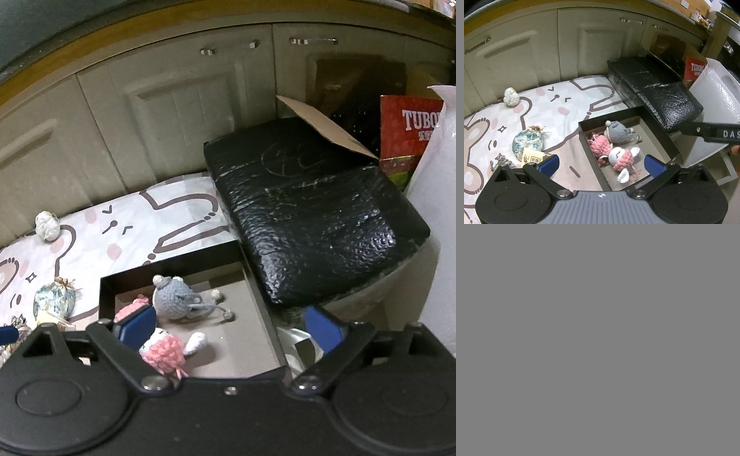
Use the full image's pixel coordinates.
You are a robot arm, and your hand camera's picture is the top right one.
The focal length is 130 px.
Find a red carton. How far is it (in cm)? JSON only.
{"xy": [695, 70], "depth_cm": 46.2}
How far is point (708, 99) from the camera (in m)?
0.42
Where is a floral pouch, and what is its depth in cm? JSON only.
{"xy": [527, 143], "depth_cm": 28.3}
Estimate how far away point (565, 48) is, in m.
0.40
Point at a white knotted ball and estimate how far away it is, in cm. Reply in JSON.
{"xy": [511, 99], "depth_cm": 35.9}
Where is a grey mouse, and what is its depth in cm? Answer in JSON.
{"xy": [617, 132], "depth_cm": 32.2}
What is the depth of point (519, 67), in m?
0.34
